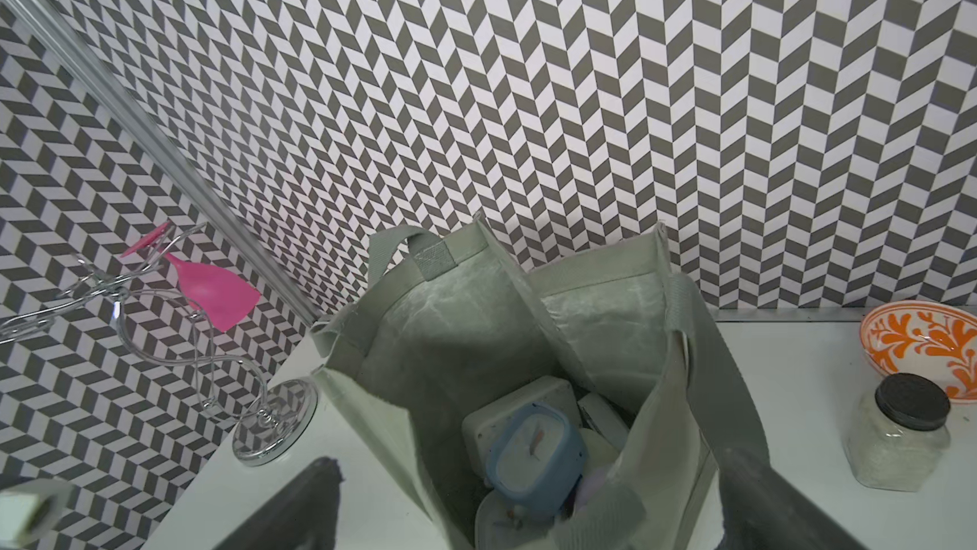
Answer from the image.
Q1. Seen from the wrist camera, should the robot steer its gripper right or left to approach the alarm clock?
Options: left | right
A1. right

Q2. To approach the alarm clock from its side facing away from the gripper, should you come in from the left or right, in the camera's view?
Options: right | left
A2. right

